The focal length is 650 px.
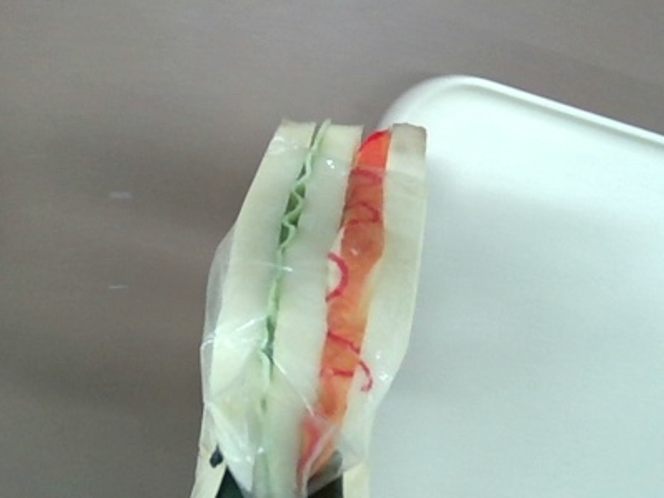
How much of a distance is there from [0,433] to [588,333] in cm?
29.1

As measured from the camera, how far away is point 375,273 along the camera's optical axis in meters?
0.15

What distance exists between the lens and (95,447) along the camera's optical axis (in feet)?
1.05

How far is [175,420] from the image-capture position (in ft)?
1.04

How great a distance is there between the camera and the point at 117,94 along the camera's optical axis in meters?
0.28

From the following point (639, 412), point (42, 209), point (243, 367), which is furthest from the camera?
point (639, 412)

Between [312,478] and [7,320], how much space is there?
0.745 feet

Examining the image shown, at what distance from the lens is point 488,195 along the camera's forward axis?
0.28m

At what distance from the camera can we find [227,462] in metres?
0.13

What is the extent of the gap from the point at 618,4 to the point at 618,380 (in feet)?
0.56

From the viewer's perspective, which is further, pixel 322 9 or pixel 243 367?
pixel 322 9

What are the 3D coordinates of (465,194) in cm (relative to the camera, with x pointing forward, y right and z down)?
(28.5, 5.9, -2.4)

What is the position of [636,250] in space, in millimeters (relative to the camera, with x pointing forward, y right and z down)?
(292, 139, 1)

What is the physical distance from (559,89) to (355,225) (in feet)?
0.52

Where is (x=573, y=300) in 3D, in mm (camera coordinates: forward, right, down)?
(298, 112, 24)

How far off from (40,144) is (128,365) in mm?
109

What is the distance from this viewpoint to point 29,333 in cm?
30.4

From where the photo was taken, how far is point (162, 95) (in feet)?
0.91

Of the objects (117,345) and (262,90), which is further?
(117,345)

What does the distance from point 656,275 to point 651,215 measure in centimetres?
2.9

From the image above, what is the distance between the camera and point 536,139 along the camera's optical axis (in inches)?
10.97

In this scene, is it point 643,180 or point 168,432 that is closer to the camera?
point 643,180

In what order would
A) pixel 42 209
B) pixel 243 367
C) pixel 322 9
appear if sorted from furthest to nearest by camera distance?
pixel 42 209 > pixel 322 9 > pixel 243 367
